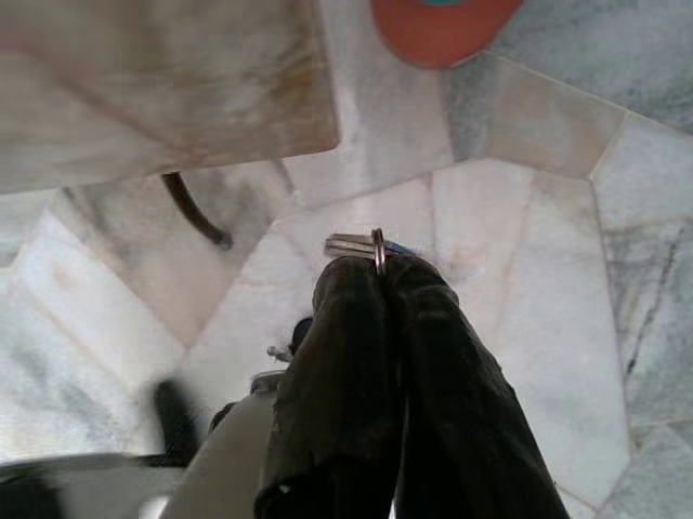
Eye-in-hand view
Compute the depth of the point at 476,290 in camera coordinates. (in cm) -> 65.8 cm.
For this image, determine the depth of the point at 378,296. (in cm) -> 7.6 cm.
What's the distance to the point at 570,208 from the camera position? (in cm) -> 65.2 cm.
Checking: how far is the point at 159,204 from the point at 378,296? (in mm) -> 677 mm.
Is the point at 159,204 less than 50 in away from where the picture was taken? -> Yes.
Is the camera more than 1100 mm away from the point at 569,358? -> No.
